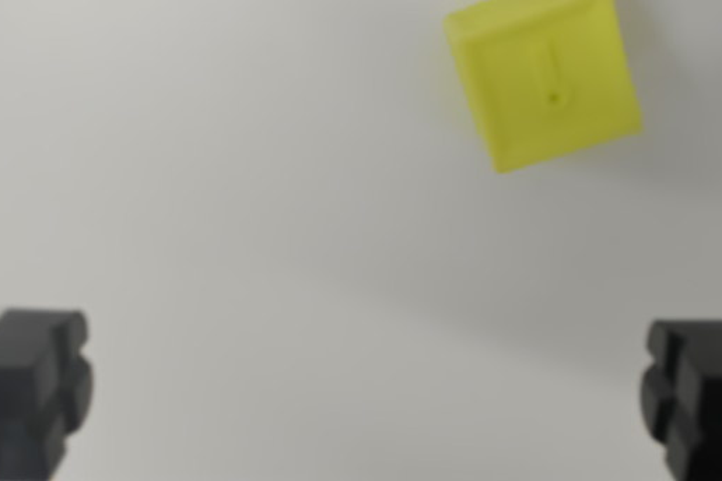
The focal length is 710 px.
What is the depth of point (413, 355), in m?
0.34
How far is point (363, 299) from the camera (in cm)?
33.3
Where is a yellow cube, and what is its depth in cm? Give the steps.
Position in the image: (538, 51)
Edges: (466, 93), (621, 45)
Size in pixels = sqrt((621 - 466)^2 + (93 - 45)^2) = 162 px
Actual size ≈ 5.6 cm
Depth = focal length * actual size / size in pixels = 710 * 5.6 / 162 = 24.5 cm
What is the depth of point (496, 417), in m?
0.35
